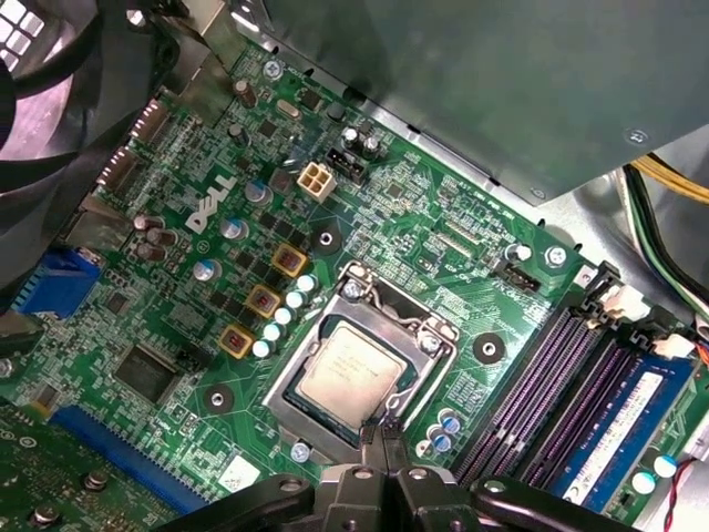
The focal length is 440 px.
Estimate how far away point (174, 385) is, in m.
0.170
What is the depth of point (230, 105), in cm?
17.6
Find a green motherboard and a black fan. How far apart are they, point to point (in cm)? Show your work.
Green motherboard: pixel (407, 218), depth ≈ 17.1 cm
Black fan: pixel (116, 61), depth ≈ 11.1 cm
Gap across the image ≈ 8.8 cm
Depth gap = 17.1 - 11.1 = 6.0 cm
Total distance = √(gap across the image² + depth gap²) = √(8.8² + 6.0²) = 10.7 cm
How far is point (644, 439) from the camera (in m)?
0.133
